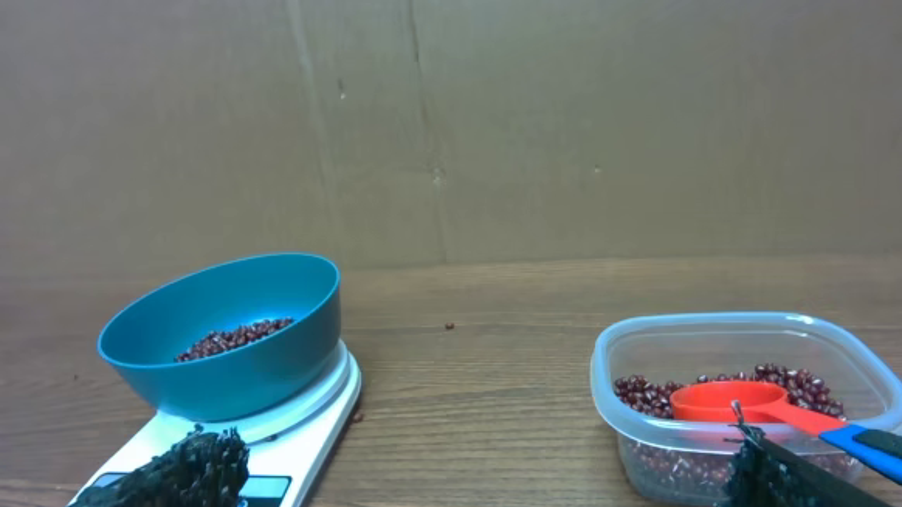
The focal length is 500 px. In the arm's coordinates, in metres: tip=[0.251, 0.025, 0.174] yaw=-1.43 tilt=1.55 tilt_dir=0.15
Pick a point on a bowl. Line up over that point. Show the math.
Bowl: at (225, 335)
Going straight down, the gripper lands: below the image
Error right in the image ≈ -0.244 m
Error up in the image ≈ 0.289 m
Image right, in the arm's axes = (cos(yaw), sin(yaw)) = (cos(-1.43), sin(-1.43)) = (0.140, -0.990)
Image up, in the arm's axes = (-sin(yaw), cos(yaw)) = (0.990, 0.140)
Move = error right · image right + error up · image up = -0.244 · (0.140, -0.990) + 0.289 · (0.990, 0.140) = (0.252, 0.282) m
New position = tip + move = (0.251, 0.025) + (0.252, 0.282) = (0.503, 0.307) m
Distance to move = √(0.252² + 0.282²) = 0.378 m
Lined up before the move (within 0.02 m)? 0.378 ≥ 0.02, so no
